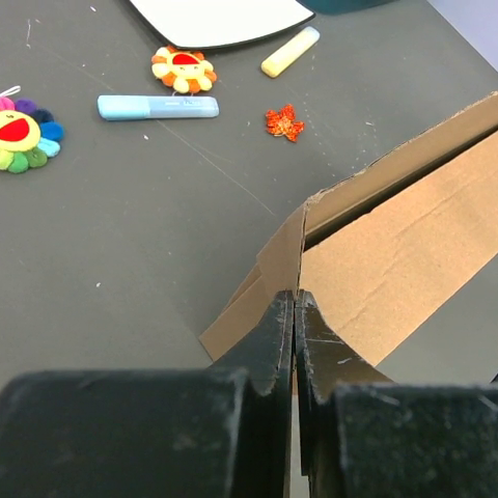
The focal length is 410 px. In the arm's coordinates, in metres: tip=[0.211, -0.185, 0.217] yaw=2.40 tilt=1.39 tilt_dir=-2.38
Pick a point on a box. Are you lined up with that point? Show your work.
Box: pixel (383, 244)
Spot straight below the gripper: (218, 393)
Gap right in the picture ≈ 0.051 m
Gap up in the picture ≈ 0.042 m
Picture right, in the arm's axes = (cos(yaw), sin(yaw)) = (cos(2.40), sin(2.40)) = (-0.737, 0.675)
Picture up, in the arm's axes = (-sin(yaw), cos(yaw)) = (-0.675, -0.737)
Move = gap right × picture right + gap up × picture up = 0.051 × (-0.737, 0.675) + 0.042 × (-0.675, -0.737) = (-0.066, 0.003) m
Goal = tip + move = (0.211, -0.185) + (-0.066, 0.003) = (0.145, -0.182) m
Distance to move = √((-0.066)² + 0.003²) = 0.066 m
Lined up (within 0.02 m)? 0.066 ≥ 0.02, so no
